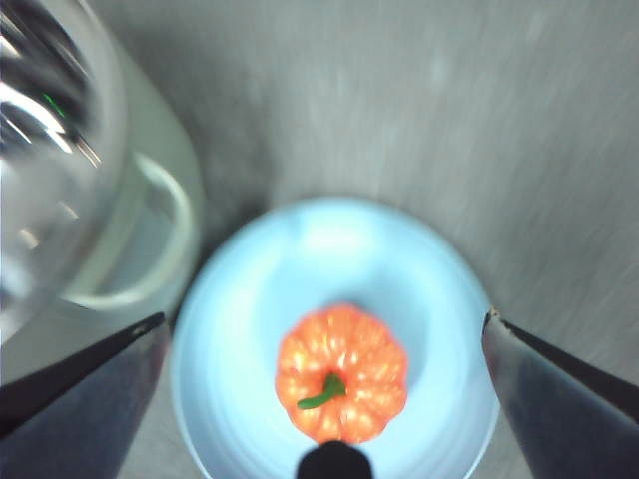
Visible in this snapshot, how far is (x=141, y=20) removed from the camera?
0.383 m

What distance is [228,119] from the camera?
35.5 cm

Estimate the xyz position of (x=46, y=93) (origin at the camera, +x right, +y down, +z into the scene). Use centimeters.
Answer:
(-18.6, -9.6, 29.9)

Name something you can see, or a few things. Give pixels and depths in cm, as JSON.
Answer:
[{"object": "plate", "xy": [241, 300], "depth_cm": 30.8}, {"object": "pumpkin", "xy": [341, 372], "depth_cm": 24.2}]

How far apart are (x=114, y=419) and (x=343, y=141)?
0.277 meters

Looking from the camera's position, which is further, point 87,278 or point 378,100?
point 378,100

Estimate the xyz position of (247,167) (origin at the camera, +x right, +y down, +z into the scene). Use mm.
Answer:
(-61, -54, 342)

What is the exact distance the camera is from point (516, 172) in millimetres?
330

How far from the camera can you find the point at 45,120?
0.315m

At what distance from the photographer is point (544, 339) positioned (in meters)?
0.298

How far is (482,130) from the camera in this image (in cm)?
34.2

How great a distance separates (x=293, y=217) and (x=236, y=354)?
0.328ft

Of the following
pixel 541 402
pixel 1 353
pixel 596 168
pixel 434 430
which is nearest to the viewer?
pixel 541 402

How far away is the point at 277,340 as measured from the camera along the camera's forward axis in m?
0.304

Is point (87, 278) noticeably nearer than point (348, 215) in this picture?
Yes

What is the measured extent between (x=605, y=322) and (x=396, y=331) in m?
0.137

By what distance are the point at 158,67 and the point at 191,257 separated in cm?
18.3

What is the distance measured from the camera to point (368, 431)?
241 mm
